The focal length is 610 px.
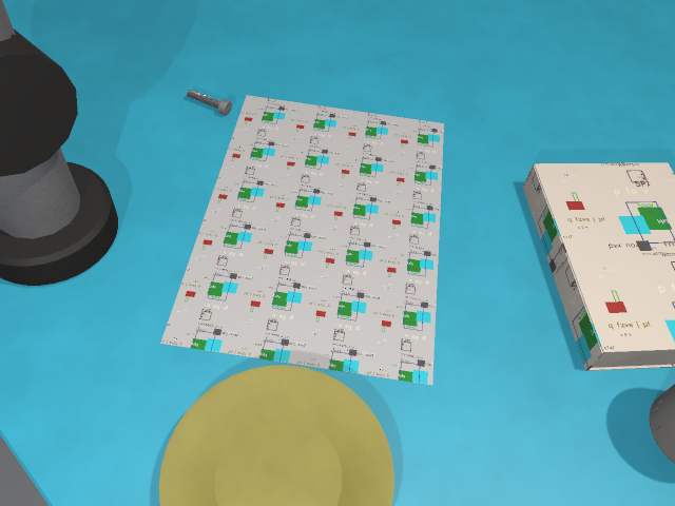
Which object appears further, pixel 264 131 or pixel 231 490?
pixel 264 131

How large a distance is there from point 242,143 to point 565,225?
1.021 feet

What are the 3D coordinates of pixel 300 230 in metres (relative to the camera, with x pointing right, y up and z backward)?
(-0.033, 0.020, -0.542)

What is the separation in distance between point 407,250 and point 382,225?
1.36 inches

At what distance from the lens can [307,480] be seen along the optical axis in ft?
1.35

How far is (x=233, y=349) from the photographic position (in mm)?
469

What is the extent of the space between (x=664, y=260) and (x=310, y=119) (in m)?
0.35

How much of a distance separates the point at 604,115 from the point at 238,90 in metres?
0.40

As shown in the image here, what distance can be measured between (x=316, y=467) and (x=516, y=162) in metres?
0.36

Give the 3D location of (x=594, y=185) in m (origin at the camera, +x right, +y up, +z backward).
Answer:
(0.234, 0.062, -0.556)

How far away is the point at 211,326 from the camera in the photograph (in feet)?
1.57

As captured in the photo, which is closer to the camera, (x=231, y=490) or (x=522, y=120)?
(x=231, y=490)

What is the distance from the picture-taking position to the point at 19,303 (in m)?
0.48

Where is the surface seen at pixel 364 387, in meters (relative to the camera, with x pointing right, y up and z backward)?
(0.020, -0.101, -0.458)

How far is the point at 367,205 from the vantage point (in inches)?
22.23

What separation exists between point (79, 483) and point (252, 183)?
0.29m

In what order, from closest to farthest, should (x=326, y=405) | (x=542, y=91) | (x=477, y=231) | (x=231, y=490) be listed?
(x=231, y=490) < (x=326, y=405) < (x=477, y=231) < (x=542, y=91)

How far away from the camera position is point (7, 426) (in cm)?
42.2

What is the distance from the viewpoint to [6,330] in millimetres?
465

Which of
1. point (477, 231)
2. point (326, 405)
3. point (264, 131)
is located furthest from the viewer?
point (264, 131)

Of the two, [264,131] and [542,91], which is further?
[542,91]

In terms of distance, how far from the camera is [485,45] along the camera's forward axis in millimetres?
726

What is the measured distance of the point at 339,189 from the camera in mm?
574
